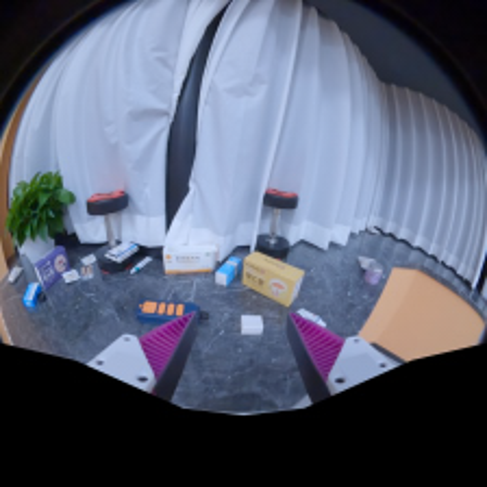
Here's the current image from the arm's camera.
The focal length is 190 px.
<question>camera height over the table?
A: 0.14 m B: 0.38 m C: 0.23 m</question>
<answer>B</answer>
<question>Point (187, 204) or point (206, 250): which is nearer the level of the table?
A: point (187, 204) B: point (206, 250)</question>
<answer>B</answer>
